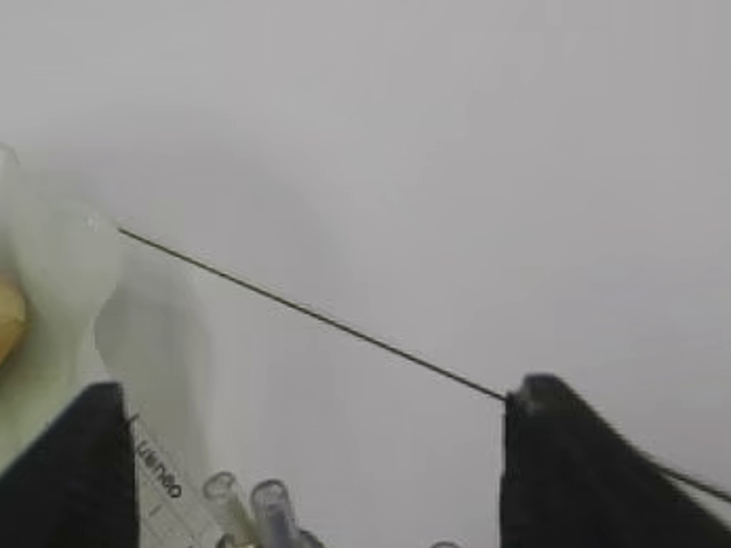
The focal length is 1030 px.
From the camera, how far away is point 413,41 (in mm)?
400

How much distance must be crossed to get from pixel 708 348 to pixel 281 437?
13.0 cm

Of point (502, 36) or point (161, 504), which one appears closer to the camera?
point (161, 504)

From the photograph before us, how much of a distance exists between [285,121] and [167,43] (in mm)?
80

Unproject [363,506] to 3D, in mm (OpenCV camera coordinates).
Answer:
(-1, 68, 310)

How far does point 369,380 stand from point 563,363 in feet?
0.197

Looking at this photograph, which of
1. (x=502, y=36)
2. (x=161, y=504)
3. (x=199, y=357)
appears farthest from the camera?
(x=502, y=36)

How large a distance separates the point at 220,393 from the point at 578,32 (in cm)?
18.3

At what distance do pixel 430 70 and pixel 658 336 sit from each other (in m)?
0.137

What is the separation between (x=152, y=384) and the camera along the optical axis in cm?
35.1

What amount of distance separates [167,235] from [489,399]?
14.0 centimetres

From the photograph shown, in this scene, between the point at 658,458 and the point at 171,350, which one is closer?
the point at 658,458

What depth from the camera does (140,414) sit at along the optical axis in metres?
0.347

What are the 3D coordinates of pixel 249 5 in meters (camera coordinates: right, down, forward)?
(-0.050, -0.116, 0.438)

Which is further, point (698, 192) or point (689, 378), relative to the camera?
point (698, 192)

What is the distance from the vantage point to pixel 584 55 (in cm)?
37.3

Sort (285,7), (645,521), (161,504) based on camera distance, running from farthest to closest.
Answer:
(285,7), (161,504), (645,521)

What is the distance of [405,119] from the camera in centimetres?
38.1

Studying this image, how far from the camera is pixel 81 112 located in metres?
0.432

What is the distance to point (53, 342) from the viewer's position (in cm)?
35.5

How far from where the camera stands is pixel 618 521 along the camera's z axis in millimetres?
88

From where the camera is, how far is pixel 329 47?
0.411 metres

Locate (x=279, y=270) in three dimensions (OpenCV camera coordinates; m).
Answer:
(-0.030, -0.001, 0.362)
